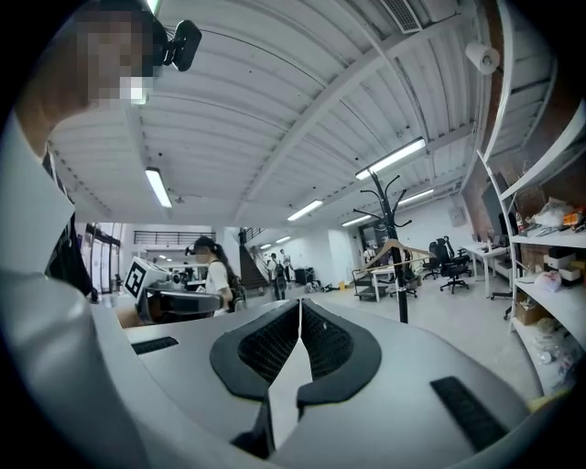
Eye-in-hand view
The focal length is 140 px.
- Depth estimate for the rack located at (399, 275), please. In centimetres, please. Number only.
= 68.1
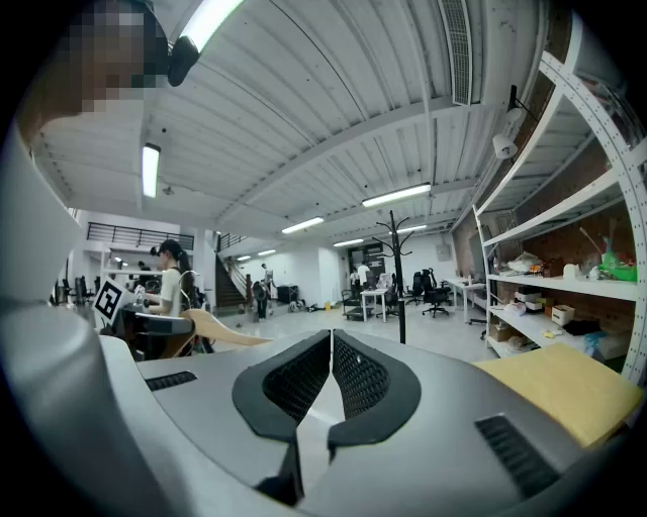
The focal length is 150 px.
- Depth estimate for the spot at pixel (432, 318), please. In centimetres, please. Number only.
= 309.6
